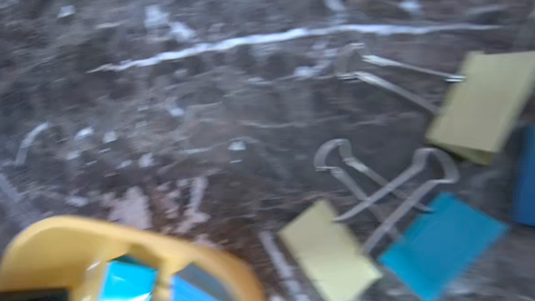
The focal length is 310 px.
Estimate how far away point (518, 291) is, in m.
0.16
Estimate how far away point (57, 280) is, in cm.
20.8
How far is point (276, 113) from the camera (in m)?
0.20
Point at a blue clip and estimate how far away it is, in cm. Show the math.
Location: (446, 238)
Edges: (405, 283), (474, 209)
Apparent span = sqrt((474 - 405)**2 + (283 - 209)**2) = 101 px
Physical span ~ 5.0 cm
Distance = focal length * physical span / apparent span = 310 * 5.0 / 101 = 15.3 cm
